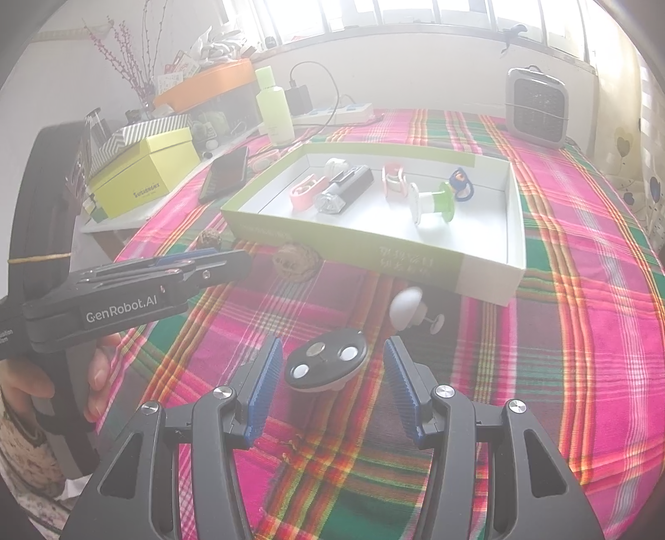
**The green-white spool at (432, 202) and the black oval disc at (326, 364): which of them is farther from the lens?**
the green-white spool

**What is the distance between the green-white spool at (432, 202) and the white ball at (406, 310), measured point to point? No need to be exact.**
98 mm

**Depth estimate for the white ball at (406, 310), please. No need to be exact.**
129 mm

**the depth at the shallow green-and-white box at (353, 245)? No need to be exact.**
164 mm

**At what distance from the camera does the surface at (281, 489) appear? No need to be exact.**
96 mm

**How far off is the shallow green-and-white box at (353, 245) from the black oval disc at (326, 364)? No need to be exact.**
79 mm

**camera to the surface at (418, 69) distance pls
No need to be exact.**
431 mm

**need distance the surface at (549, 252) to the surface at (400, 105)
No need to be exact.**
554 mm

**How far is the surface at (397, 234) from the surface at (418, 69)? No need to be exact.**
543 mm

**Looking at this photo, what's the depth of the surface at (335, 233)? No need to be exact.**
164 mm

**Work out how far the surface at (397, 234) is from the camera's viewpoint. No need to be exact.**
195 mm

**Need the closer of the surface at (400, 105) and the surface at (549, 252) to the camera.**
the surface at (549, 252)

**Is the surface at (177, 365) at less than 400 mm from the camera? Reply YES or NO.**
YES

